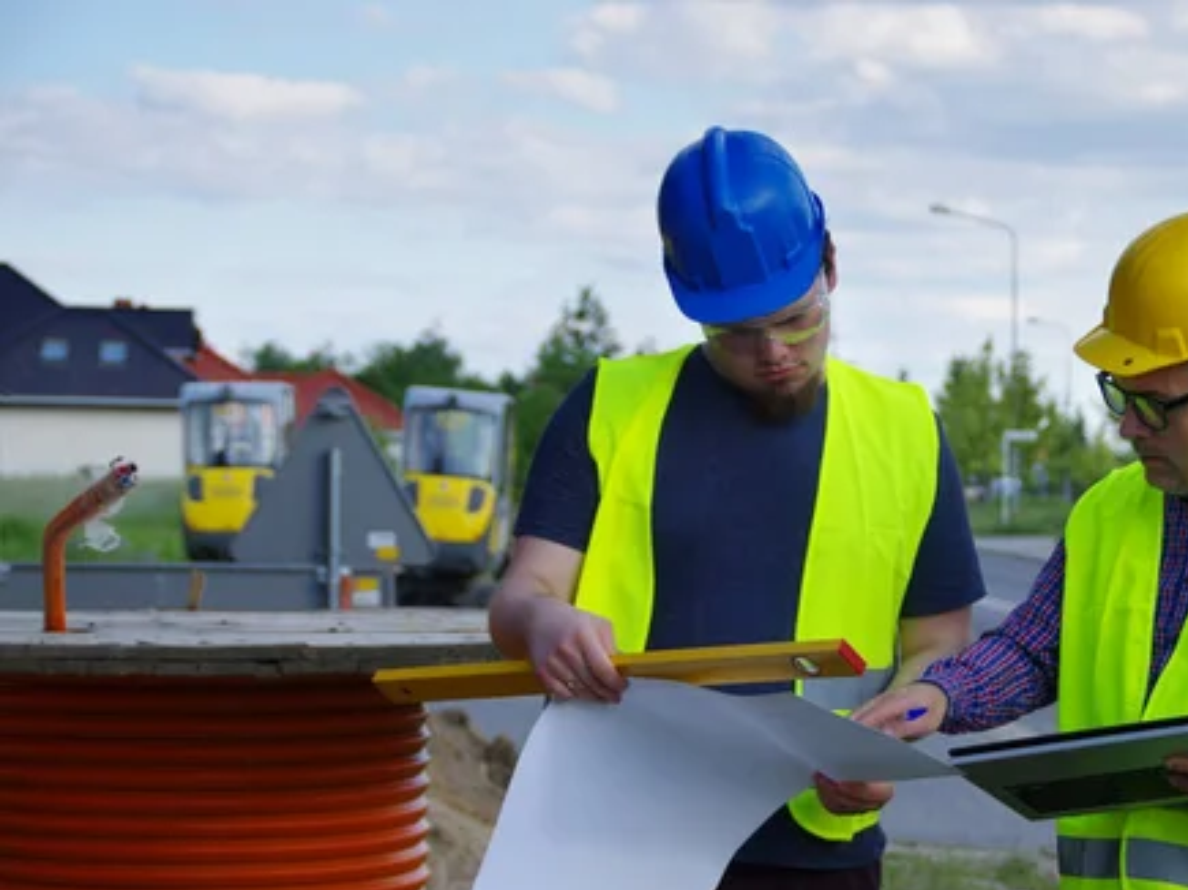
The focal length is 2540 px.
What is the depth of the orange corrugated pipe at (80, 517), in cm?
483.2
